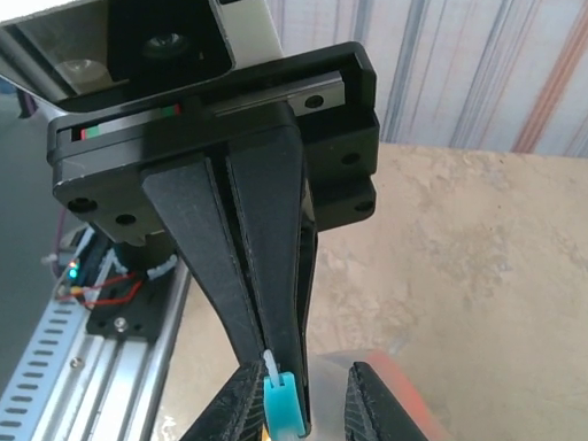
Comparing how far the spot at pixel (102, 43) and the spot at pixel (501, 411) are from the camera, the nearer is the spot at pixel (102, 43).
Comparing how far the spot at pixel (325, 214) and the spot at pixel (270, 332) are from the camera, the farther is the spot at pixel (325, 214).
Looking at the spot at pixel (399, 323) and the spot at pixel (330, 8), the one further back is the spot at pixel (330, 8).
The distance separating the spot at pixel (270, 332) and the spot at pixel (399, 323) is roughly 37.1 cm.
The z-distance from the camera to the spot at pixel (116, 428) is 37.8 cm.
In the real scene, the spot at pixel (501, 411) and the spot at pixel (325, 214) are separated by 33.7 cm, point to point.
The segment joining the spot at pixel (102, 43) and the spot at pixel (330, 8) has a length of 58.9 cm.
